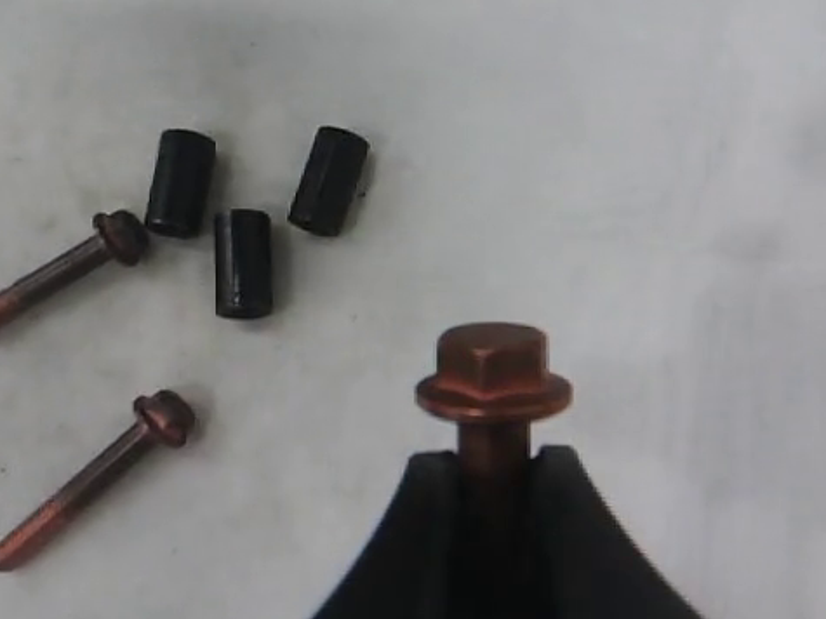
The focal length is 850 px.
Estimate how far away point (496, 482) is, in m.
0.103
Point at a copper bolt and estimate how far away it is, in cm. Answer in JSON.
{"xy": [164, 418], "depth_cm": 25.6}
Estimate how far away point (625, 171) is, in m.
0.277
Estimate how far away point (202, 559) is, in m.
0.260
